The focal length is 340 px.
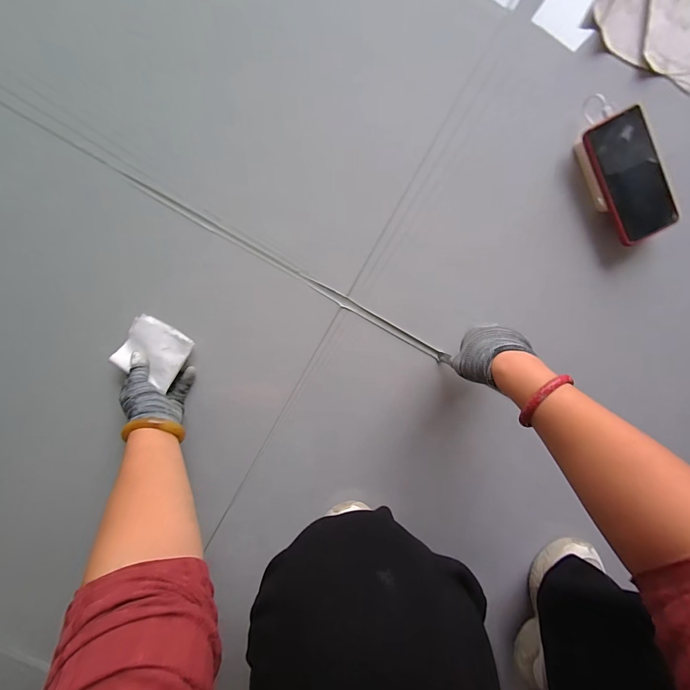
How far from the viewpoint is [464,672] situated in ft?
0.787

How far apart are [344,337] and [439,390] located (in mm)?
166

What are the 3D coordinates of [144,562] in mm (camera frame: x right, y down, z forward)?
(-155, 168, 260)

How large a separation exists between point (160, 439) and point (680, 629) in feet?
1.557

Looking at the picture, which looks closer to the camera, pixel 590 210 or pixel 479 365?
pixel 479 365

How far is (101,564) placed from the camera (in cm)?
26.3

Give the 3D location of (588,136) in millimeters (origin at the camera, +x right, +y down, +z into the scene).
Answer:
(318, -272, 441)

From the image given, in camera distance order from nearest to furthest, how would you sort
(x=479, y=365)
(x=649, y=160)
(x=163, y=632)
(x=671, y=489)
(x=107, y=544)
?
(x=163, y=632)
(x=671, y=489)
(x=107, y=544)
(x=479, y=365)
(x=649, y=160)

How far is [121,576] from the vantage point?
0.805 feet

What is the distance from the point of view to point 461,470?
0.523m

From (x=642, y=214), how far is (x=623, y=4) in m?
0.273

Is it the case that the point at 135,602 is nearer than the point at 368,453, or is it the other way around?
the point at 135,602

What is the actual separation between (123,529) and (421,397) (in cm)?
39.2

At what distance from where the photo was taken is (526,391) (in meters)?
0.342

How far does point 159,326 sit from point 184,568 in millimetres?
325

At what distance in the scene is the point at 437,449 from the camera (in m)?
0.519

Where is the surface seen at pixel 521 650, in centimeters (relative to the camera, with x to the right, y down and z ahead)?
(28.8, 49.9, 55.0)

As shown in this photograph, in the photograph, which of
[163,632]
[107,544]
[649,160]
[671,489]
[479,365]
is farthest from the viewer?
[649,160]

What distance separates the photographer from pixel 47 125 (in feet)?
1.498

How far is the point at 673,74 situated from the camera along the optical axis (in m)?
0.460

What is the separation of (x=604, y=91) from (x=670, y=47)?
108 millimetres

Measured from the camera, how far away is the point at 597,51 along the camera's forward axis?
448mm

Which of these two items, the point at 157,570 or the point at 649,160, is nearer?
the point at 157,570
